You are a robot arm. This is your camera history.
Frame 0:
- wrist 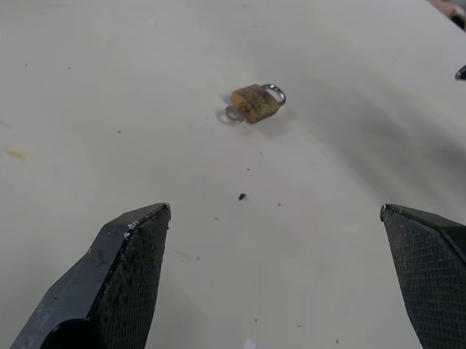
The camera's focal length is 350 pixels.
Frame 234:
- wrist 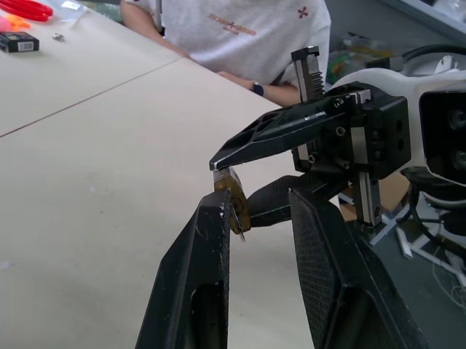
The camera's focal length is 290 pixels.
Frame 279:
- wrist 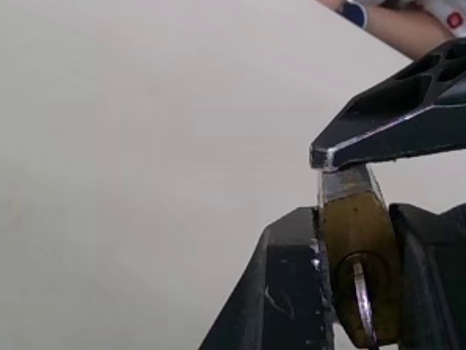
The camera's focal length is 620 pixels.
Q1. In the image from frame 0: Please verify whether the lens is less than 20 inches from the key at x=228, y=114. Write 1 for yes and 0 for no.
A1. 1

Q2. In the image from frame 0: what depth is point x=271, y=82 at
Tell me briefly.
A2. 8.8 inches from the camera.

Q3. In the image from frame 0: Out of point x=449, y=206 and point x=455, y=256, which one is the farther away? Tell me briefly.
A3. Point x=449, y=206, by depth.

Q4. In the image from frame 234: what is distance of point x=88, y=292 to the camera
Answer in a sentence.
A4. I'd say 6.7 inches.

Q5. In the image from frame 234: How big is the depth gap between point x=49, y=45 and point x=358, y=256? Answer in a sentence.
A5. My estimate is 12.7 inches.

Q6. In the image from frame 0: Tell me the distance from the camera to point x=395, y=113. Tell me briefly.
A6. Approximately 10.7 inches.

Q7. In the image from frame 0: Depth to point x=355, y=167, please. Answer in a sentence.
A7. The camera is 8.2 inches from point x=355, y=167.

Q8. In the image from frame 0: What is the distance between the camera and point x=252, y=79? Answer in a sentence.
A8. I'd say 8.5 inches.

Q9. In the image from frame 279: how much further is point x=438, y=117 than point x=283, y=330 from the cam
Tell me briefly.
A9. Something like 1.2 inches.

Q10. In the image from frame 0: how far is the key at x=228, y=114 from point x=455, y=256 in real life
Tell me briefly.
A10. About 5.6 inches.

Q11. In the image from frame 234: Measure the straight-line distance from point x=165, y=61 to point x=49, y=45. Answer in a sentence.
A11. I'd say 7.9 inches.

